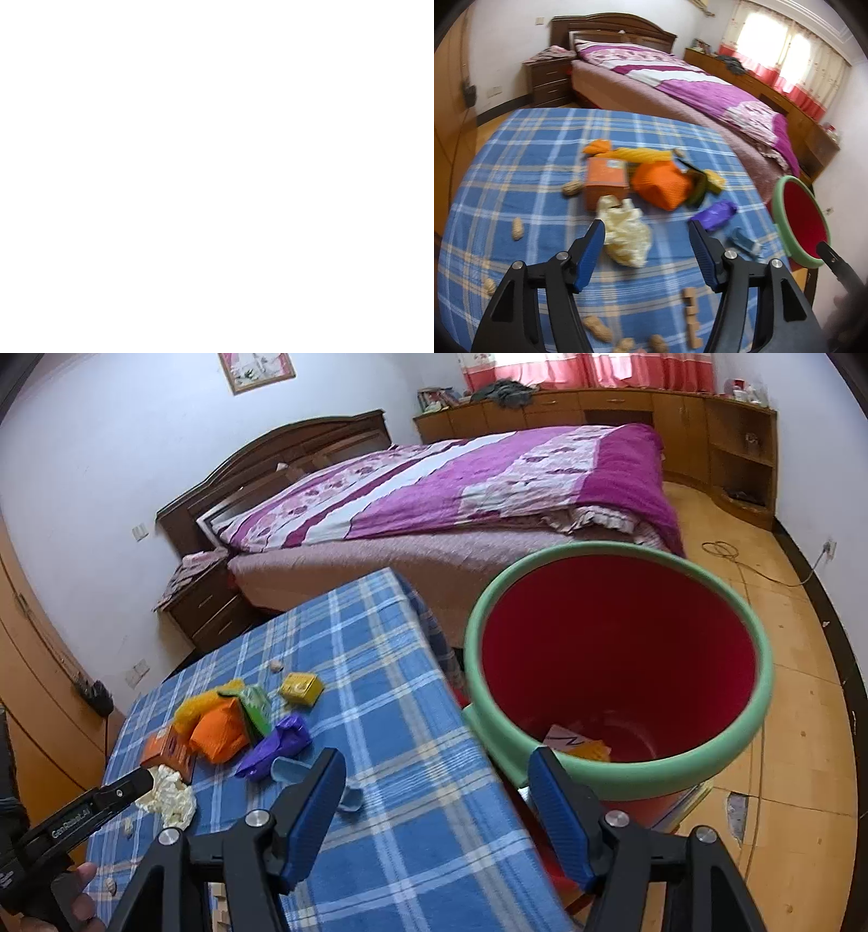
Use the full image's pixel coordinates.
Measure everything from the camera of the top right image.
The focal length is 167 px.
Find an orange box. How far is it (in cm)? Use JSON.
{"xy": [607, 177], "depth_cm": 16.8}
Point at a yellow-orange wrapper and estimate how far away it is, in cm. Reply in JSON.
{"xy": [635, 154], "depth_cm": 21.9}
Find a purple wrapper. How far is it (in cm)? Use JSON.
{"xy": [716, 214], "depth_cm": 20.6}
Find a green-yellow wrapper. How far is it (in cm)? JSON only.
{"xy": [702, 185], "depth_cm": 21.6}
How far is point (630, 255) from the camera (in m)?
0.14
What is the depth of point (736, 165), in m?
0.34
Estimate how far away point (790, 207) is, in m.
0.36
